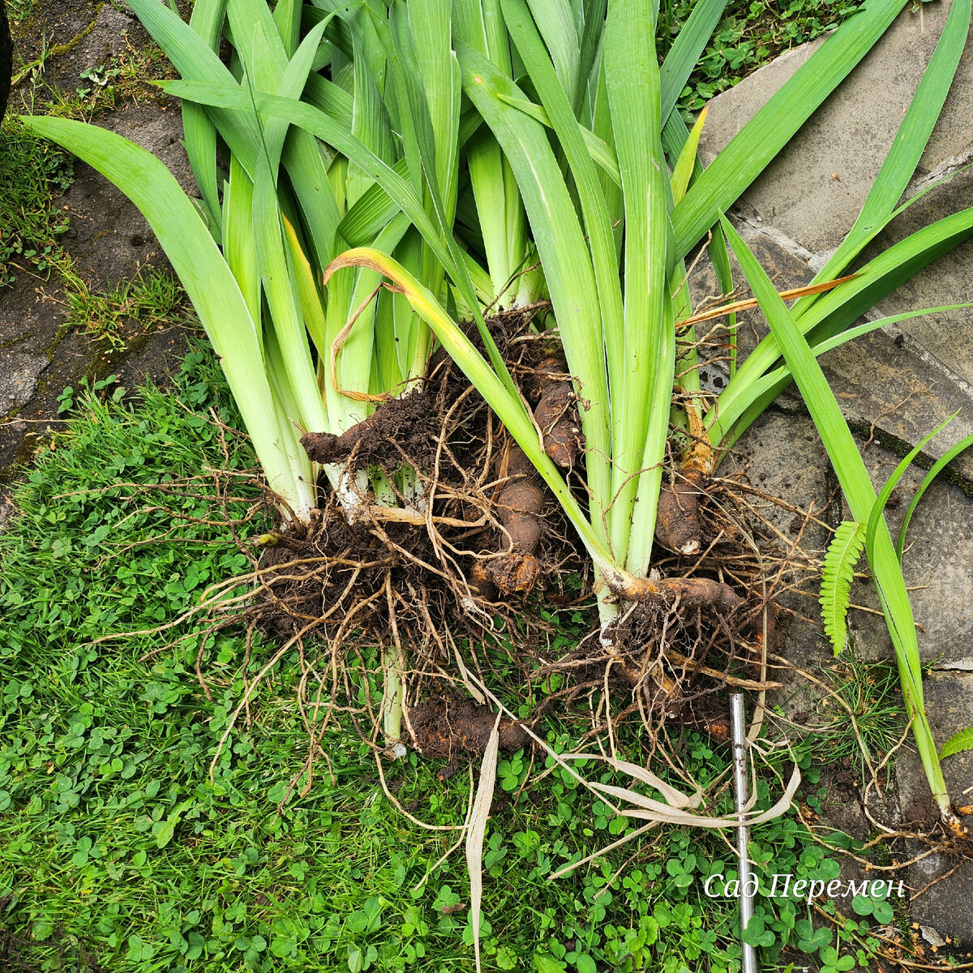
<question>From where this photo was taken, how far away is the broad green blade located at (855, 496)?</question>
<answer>I'd say 68.9 centimetres.</answer>
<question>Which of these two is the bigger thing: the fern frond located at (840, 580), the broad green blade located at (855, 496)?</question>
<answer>The broad green blade is the bigger object.</answer>
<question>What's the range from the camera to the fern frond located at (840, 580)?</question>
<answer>Around 67.5 centimetres.</answer>
